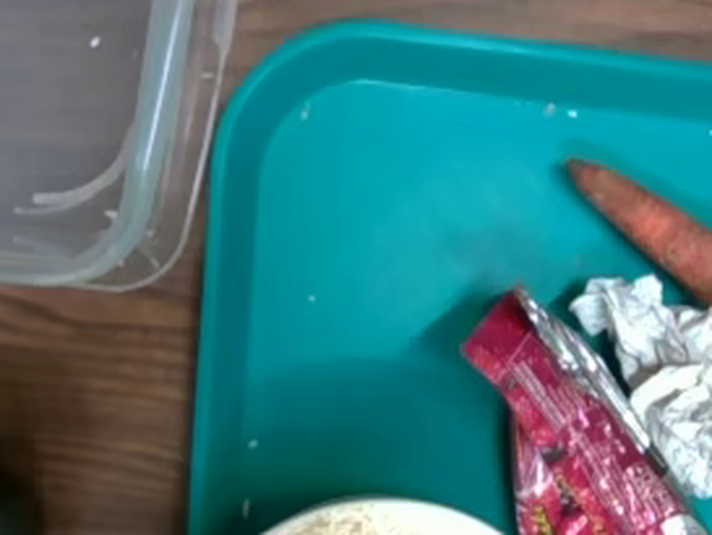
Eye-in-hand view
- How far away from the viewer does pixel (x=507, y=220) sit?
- About 284 mm from the camera.
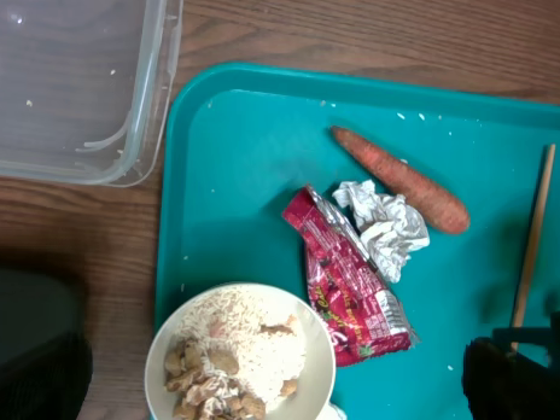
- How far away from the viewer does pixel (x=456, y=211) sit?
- About 281 mm from the camera.
